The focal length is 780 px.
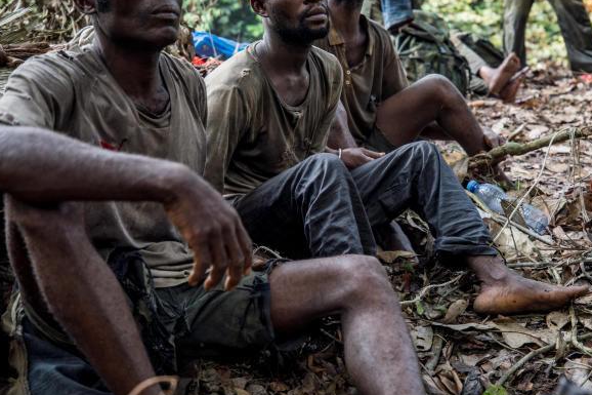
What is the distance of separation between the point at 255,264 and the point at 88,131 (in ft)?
2.51

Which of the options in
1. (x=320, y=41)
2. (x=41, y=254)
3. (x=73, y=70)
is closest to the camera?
(x=41, y=254)

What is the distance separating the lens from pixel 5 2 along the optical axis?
5.04 m

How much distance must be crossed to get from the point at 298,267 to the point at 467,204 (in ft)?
3.84

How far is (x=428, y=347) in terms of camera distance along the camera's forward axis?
3.19 metres

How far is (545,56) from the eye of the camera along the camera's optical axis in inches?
638

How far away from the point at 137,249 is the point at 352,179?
1.22m

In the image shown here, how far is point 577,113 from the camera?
22.1ft

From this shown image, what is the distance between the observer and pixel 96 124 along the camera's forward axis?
105 inches

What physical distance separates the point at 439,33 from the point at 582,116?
1.50 m

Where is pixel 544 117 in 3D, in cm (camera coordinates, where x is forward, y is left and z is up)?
(672, -219, 71)

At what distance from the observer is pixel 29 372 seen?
259 cm

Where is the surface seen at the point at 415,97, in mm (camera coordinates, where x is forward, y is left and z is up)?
(4588, -708, 590)

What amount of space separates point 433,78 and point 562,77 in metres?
5.34

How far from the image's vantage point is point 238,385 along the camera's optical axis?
9.14 feet

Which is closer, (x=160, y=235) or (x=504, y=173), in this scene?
(x=160, y=235)

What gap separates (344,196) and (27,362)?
4.23ft

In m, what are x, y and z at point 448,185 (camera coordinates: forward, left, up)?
(3.53, -0.70, 0.06)

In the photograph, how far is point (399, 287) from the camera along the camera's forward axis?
365 cm

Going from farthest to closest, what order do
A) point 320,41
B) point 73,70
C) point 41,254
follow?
1. point 320,41
2. point 73,70
3. point 41,254

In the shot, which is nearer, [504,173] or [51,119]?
[51,119]

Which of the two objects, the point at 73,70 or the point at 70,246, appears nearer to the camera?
the point at 70,246

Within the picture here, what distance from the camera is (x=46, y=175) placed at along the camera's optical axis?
6.76ft
